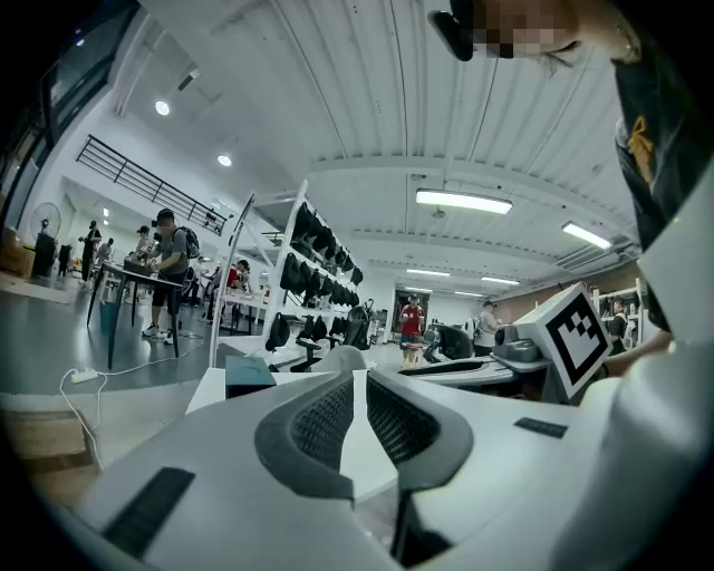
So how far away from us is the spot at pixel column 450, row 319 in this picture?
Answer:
490.6 cm
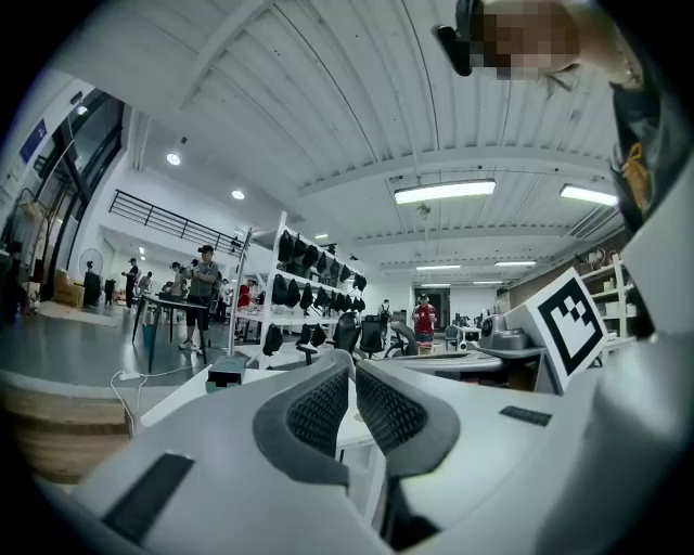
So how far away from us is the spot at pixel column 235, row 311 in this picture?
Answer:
146.8 cm
